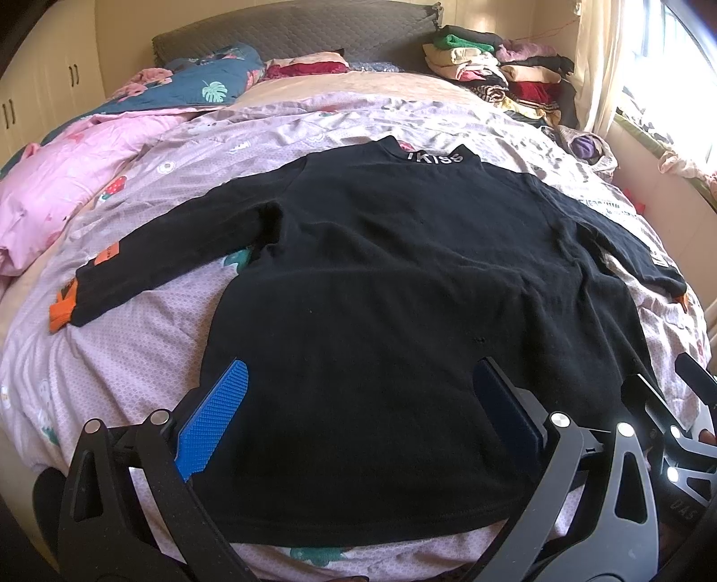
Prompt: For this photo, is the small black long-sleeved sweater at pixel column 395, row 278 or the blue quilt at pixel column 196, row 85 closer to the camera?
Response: small black long-sleeved sweater

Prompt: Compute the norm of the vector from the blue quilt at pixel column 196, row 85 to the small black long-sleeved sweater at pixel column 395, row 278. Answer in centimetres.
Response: 101.3

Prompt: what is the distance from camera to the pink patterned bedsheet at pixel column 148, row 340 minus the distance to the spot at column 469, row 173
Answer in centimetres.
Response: -18.0

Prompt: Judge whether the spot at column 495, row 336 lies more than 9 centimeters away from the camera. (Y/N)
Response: Y

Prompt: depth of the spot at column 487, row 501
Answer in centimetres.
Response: 11.9

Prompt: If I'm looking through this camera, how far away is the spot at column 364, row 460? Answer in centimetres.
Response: 13.6

